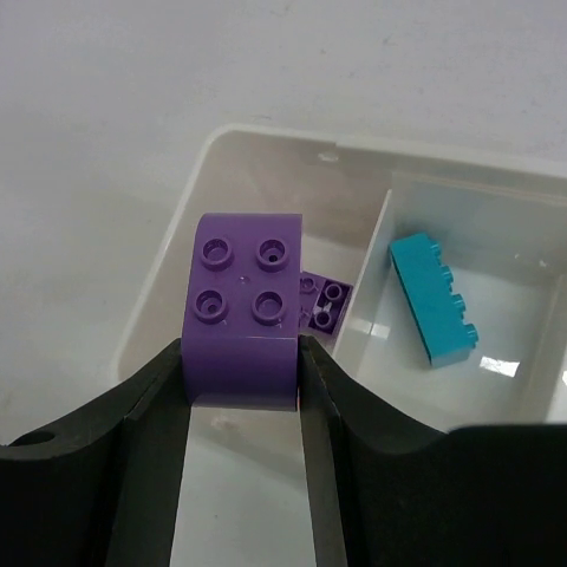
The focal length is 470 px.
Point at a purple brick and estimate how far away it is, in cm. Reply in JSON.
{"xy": [240, 333], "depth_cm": 12.4}
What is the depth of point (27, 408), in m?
0.34
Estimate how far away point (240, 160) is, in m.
0.25
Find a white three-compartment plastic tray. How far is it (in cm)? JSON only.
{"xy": [536, 235], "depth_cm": 20.9}
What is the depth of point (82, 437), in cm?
7.4
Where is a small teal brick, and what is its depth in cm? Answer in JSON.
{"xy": [450, 337], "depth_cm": 21.8}
